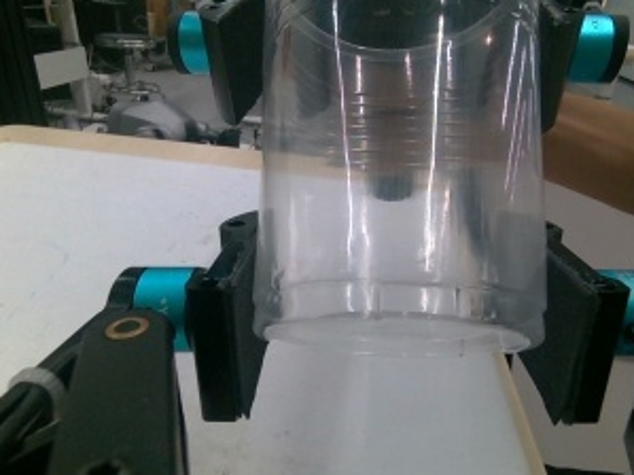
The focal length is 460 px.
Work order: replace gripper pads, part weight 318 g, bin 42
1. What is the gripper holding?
It is holding a clear plastic cup.
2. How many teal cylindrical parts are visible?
Four
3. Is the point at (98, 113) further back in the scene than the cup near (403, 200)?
Yes
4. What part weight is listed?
318 g
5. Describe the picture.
A clear plastic cup sits between black gripper pads with teal fittings, above a white tabletop in a cluttered room.
